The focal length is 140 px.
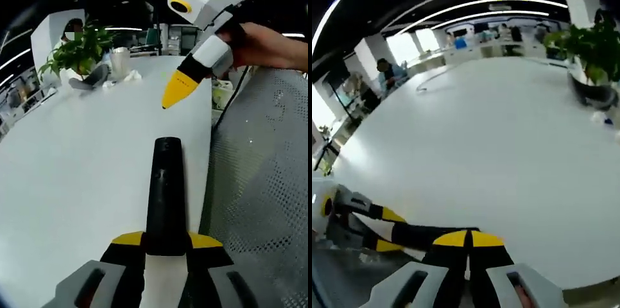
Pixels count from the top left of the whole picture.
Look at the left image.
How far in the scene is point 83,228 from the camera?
5.02 inches

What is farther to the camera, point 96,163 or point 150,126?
point 150,126

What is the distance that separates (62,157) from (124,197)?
157 millimetres

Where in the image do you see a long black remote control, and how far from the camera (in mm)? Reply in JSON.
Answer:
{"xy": [165, 192], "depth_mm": 124}

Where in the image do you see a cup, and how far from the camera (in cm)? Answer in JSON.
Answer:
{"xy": [119, 62], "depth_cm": 43.5}

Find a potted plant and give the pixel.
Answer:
[77,54]

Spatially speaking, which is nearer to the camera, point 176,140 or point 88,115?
point 176,140

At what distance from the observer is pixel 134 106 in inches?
11.96

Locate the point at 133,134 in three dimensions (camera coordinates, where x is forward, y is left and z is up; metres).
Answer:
(0.231, 0.036, 0.034)

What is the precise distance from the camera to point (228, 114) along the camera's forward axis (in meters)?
0.192

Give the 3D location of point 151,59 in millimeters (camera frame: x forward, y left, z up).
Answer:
(862, 37, 724)

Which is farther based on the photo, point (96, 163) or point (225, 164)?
point (96, 163)

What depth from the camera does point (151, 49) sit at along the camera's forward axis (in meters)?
2.131

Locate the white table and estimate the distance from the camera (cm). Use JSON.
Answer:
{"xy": [72, 179], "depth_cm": 17.8}

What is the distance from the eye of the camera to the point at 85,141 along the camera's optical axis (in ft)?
0.771

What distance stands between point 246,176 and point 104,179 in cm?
17.7

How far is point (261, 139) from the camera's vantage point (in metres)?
0.112

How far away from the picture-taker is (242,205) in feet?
0.367

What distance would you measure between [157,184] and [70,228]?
12.5 centimetres

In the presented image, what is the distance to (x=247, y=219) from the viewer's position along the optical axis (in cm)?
9.8

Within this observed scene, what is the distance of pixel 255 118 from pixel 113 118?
0.845ft
